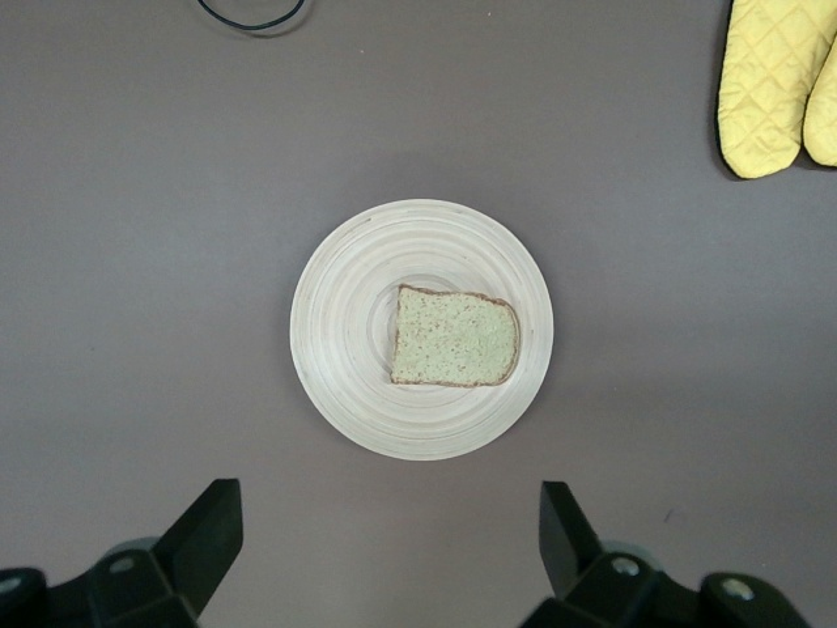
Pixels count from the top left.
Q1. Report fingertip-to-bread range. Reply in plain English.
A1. 433mm, roughly.

